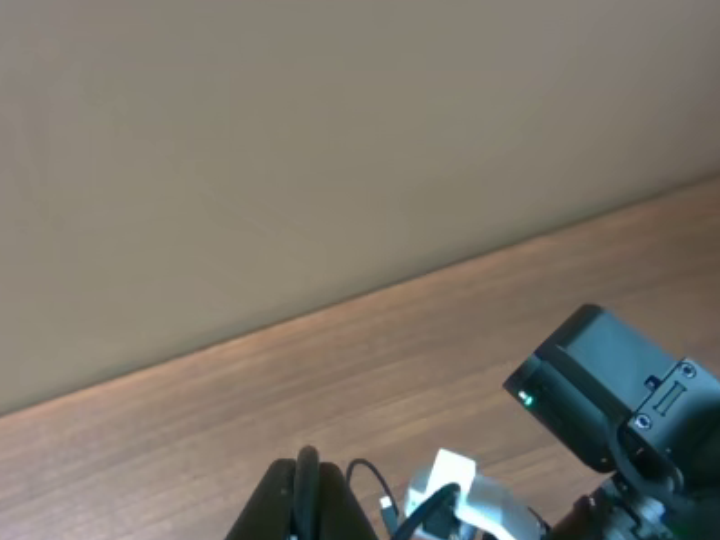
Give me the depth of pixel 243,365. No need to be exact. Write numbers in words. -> Sixty-three centimetres
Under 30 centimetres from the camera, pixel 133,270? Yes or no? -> No
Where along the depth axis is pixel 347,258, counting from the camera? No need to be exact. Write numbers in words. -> Sixty-four centimetres
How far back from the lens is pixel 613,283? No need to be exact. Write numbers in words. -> Sixty-six centimetres
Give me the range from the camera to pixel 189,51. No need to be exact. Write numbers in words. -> Forty-two centimetres
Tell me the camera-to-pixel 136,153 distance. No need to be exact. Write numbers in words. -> Forty-seven centimetres
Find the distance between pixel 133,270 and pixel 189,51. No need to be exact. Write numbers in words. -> Twenty-two centimetres
